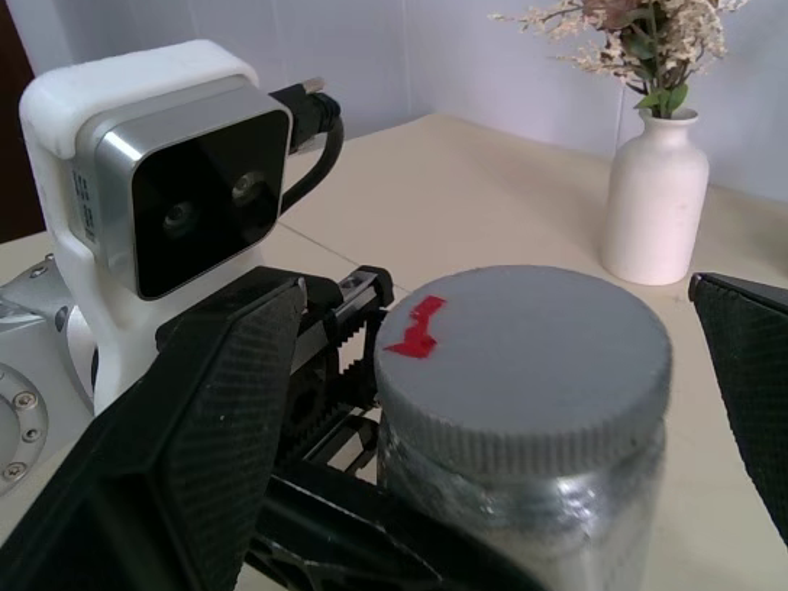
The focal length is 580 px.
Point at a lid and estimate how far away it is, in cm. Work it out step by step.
Pixel: (525, 348)
Endpoints: (377, 371), (669, 371)
Size in the image = 669 - 377 = 292 px
Actual size ≈ 4.3 cm
Distance from the camera = focal length * actual size / size in the image = 580 * 4.3 / 292 = 8.5 cm
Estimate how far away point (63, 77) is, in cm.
10.6
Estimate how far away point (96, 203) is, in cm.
10.9
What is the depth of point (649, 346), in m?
0.09
